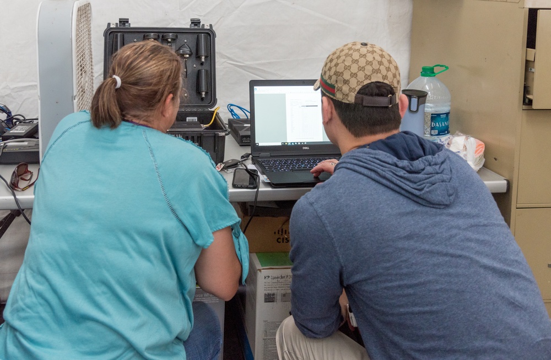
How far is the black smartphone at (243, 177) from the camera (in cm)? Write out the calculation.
Opposite edges: (232, 177), (258, 177)
Real size across the line of sight ≈ 6.9 cm
Size in pixels = 258 − 232 = 26 px
Focal length ≈ 540 px
Depth = focal length × real size / size in pixels = 540 × 6.9 / 26 = 143.3 cm
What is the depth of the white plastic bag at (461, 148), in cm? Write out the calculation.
Opposite edges: (444, 136), (482, 166)
Real size across the line of sight ≈ 14.8 cm
Size in pixels = √((482 − 444)² + (166 − 136)²) = 48 px
Depth = focal length × real size / size in pixels = 540 × 14.8 / 48 = 166.5 cm
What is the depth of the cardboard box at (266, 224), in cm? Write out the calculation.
Opposite edges: (235, 208), (291, 208)
Real size across the line of sight ≈ 18.3 cm
Size in pixels = 291 − 235 = 56 px
Depth = focal length × real size / size in pixels = 540 × 18.3 / 56 = 176.5 cm
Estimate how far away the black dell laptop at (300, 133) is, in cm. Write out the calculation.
Opposite edges: (294, 79), (294, 186)
Real size across the line of sight ≈ 33.8 cm
Size in pixels = 186 − 79 = 107 px
Depth = focal length × real size / size in pixels = 540 × 33.8 / 107 = 170.6 cm
